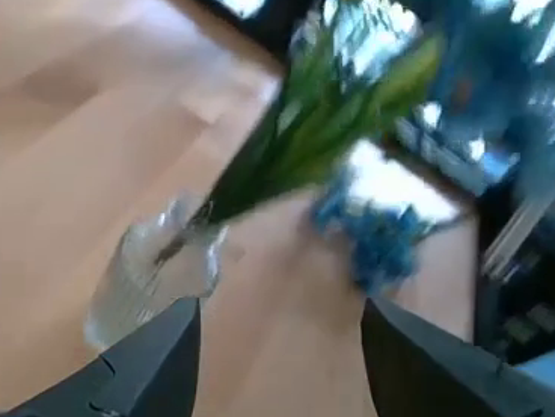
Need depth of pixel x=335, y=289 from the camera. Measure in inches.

About 17.4 in

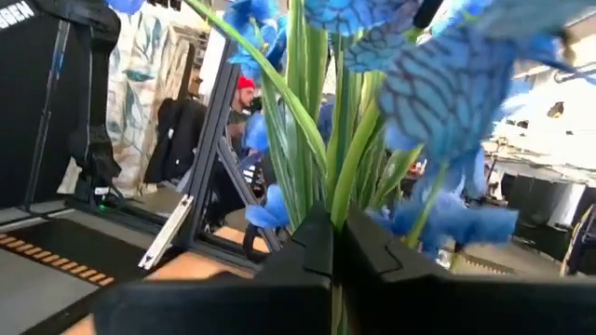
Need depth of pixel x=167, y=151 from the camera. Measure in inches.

About 83.0 in

